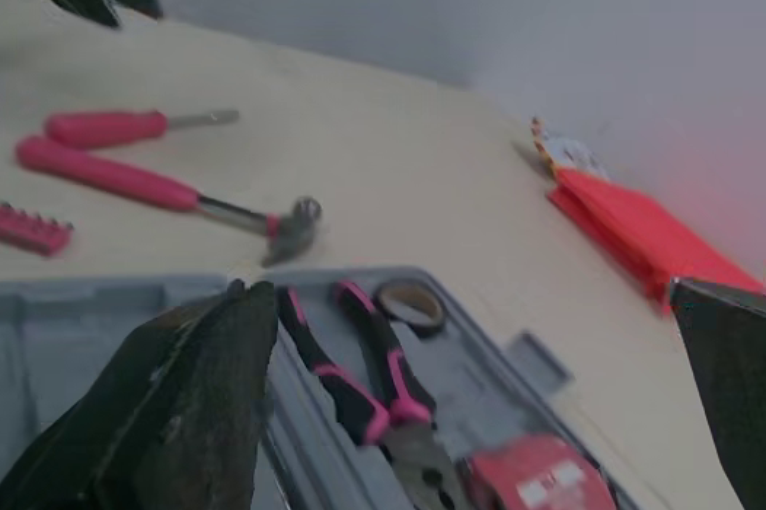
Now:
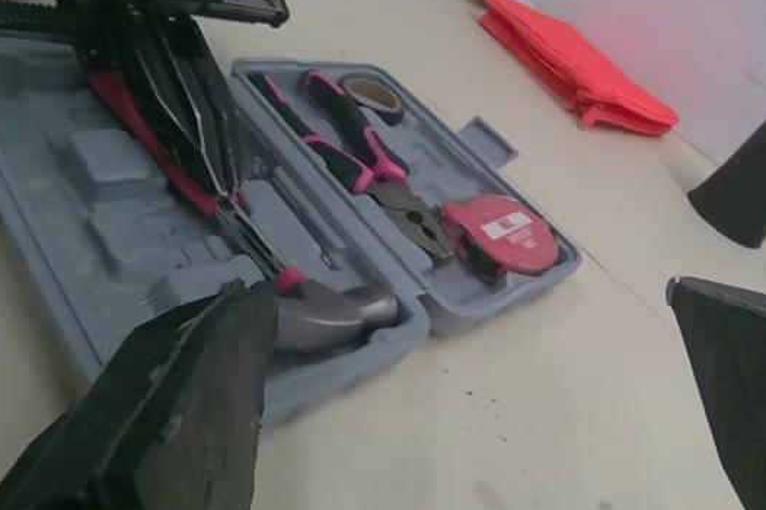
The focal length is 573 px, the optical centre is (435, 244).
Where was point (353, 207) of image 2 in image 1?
[353, 469]
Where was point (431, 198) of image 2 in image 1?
[461, 444]
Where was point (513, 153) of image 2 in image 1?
[566, 377]
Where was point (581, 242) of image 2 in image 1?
[654, 487]
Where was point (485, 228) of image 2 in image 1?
[521, 489]
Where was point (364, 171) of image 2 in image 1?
[379, 413]
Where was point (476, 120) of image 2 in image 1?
[525, 333]
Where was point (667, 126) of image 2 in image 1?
hidden
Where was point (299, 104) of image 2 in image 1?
[323, 322]
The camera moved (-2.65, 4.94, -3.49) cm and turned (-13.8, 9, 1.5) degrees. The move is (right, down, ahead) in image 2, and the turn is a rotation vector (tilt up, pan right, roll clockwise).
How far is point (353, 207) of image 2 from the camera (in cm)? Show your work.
Same point in image 1: (353, 469)
Lens distortion: small
Without the rotation = (353, 469) rotated by (13.8, -9, -1.5) degrees = (270, 329)
Disparity in y = 329 − 207 = 122 px
Pixels from centre = 329 − 244 = 85 px
Depth = (focal length × move down − pixels from centre × move ahead) ÷ disparity = (573 × 4.94 − 85 × (-3.49)) ÷ 122 = (2830.62 − (-296.65)) ÷ 122 = 3127.27 ÷ 122 = 25.6 cm
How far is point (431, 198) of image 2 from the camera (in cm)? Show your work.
Same point in image 1: (461, 444)
Lens distortion: small
Without the rotation = (461, 444) rotated by (13.8, -9, -1.5) degrees = (375, 299)
Disparity in y = 299 − 198 = 101 px
Pixels from centre = 299 − 244 = 55 px
Depth = (focal length × move down − pixels from centre × move ahead) ÷ disparity = (573 × 4.94 − 55 × (-3.49)) ÷ 101 = (2830.62 − (-191.95)) ÷ 101 = 3022.57 ÷ 101 = 29.9 cm
